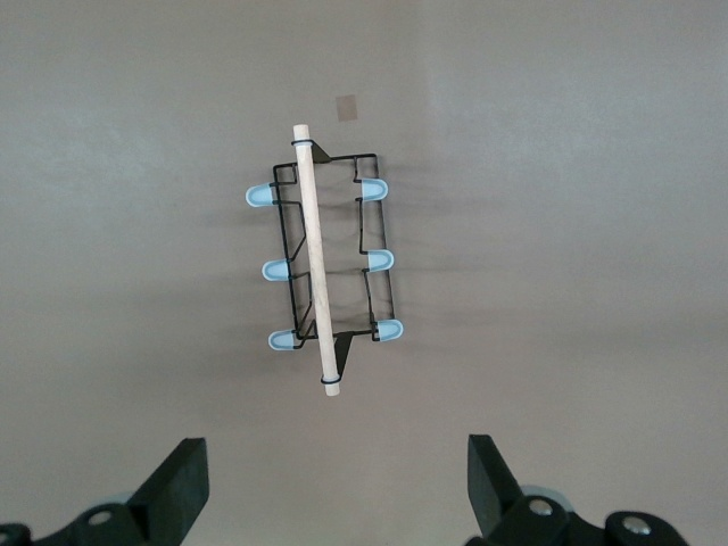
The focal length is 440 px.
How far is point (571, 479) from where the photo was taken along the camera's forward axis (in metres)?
0.611

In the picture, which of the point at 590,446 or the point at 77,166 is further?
the point at 590,446

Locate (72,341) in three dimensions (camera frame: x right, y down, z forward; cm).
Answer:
(-40.7, 8.8, 60.3)

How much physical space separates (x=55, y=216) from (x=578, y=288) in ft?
2.269

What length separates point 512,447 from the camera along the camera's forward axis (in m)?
0.607

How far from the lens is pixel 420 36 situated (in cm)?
52.7

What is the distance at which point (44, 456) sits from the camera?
631 millimetres

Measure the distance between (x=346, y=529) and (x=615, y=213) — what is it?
57.0 cm

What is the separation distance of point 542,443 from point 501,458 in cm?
54.2

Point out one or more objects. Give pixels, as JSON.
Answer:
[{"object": "black cup holder", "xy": [346, 350]}]

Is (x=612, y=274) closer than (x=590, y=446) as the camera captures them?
Yes

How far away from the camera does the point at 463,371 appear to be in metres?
0.592

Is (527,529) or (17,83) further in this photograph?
(17,83)

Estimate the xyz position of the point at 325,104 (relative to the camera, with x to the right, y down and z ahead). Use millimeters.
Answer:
(-51, -215, 543)

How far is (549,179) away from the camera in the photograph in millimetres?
549

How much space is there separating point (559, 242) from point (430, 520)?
427 mm

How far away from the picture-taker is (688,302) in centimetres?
56.7

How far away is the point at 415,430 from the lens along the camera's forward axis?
0.607 metres
